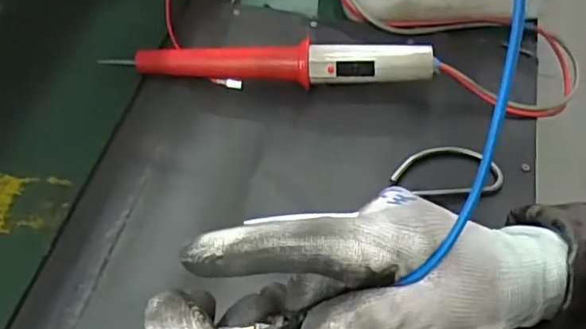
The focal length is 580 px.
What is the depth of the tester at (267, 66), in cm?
49.7
